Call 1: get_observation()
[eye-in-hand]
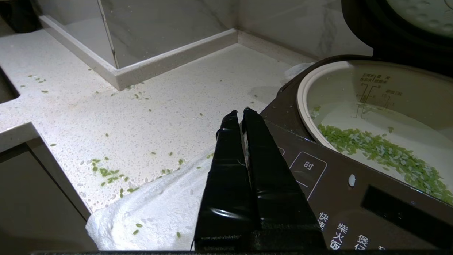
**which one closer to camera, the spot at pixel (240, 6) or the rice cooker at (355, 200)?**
the rice cooker at (355, 200)

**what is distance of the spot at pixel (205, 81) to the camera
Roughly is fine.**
around 0.61 metres

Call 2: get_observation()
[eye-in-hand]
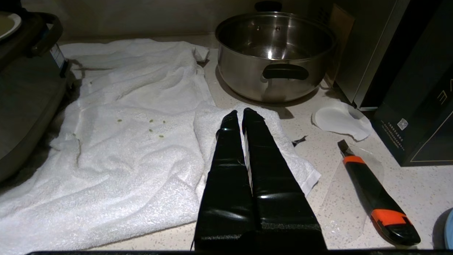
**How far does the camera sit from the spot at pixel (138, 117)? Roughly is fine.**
around 0.46 metres

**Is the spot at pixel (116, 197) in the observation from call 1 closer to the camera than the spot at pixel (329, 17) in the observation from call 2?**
yep

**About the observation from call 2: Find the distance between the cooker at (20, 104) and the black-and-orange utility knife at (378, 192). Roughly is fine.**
around 0.54 metres

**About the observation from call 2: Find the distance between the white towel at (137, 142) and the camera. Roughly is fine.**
around 0.42 metres

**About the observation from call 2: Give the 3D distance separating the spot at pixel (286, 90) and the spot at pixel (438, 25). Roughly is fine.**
around 0.23 metres

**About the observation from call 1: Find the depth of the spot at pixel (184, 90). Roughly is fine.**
around 0.57 metres

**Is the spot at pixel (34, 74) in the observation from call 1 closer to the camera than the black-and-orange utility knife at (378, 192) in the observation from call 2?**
nope

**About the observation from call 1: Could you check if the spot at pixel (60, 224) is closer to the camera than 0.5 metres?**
nope

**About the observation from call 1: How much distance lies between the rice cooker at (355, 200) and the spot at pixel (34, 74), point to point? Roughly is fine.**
around 0.73 metres

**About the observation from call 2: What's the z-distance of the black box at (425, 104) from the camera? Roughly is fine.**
around 0.36 metres

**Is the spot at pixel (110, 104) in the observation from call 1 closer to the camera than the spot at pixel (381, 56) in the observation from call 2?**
nope

